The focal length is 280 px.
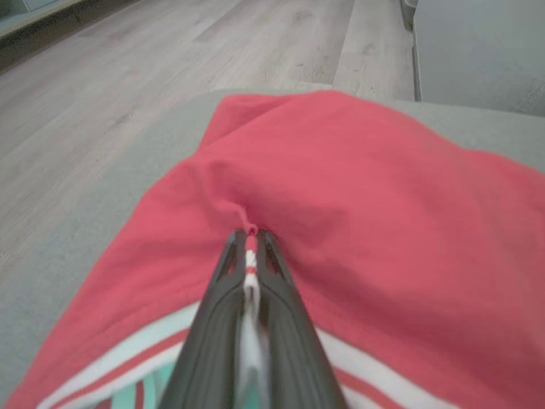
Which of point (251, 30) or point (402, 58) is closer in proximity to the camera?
point (402, 58)

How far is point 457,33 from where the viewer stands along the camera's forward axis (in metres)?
0.619

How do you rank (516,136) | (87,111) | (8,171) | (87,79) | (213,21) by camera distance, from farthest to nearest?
(213,21)
(87,79)
(87,111)
(8,171)
(516,136)

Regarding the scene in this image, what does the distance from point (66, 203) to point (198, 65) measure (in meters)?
0.814

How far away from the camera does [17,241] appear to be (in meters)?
0.587

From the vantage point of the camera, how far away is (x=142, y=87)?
3.508ft

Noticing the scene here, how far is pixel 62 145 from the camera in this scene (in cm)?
83.0

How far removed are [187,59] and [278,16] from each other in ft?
2.233

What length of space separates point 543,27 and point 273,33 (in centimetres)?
119.1

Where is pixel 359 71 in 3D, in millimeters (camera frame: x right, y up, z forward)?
(340, 523, 1133)

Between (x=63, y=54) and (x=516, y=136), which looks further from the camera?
(x=63, y=54)

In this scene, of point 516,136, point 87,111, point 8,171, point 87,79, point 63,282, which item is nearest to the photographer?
point 63,282

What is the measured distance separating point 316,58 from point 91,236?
4.115ft

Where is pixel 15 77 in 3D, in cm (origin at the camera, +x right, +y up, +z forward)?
(-118.7, 59.2, 116.6)

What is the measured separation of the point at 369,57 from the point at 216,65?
651 millimetres

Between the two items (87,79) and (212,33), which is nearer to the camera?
(87,79)

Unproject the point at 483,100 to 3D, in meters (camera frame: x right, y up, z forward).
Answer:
(0.323, 0.160, 0.447)

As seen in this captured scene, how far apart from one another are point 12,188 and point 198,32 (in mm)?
1194

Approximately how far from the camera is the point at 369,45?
1.302 m

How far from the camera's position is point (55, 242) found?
16.8 centimetres

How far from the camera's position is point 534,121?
0.247 metres

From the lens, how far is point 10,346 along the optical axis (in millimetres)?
124

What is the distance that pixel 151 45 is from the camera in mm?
1354
